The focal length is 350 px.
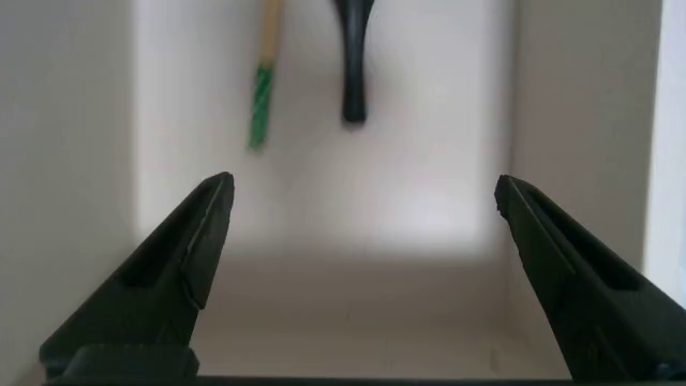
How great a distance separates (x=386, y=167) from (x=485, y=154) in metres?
0.088

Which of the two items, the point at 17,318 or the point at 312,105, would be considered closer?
the point at 17,318

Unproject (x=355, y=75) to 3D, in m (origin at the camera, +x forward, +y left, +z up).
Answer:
(0.287, -0.011, 0.097)

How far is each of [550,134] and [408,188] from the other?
11.3 cm

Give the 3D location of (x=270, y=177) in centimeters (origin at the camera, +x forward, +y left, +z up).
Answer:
(30.4, 6.2, 1.4)

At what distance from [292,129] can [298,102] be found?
0.90 inches

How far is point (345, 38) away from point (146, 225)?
23.5cm

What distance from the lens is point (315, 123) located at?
298mm

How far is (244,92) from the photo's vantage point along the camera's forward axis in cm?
29.5

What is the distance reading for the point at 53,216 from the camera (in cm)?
21.5

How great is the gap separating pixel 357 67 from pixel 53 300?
26.7cm

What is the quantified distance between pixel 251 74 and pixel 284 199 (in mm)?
109

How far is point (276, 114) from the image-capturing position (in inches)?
11.61

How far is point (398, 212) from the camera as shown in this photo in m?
0.301

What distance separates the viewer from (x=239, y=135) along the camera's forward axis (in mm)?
299

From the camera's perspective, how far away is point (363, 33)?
0.283m

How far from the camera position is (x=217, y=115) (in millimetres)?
292

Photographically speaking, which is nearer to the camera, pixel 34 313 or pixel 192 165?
pixel 34 313

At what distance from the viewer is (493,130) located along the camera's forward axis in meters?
0.303

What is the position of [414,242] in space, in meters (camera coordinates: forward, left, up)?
(0.295, -0.061, -0.041)
